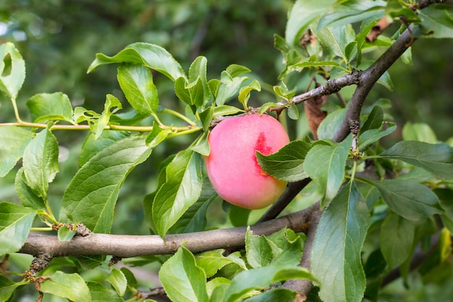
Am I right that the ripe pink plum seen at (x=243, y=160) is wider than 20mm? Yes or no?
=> yes
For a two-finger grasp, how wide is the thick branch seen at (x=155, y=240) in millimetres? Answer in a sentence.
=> A gripper closing on the thick branch seen at (x=155, y=240) needs an opening of about 9mm.
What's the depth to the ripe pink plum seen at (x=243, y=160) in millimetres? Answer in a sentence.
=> The distance between the lens and the ripe pink plum seen at (x=243, y=160) is 393mm.
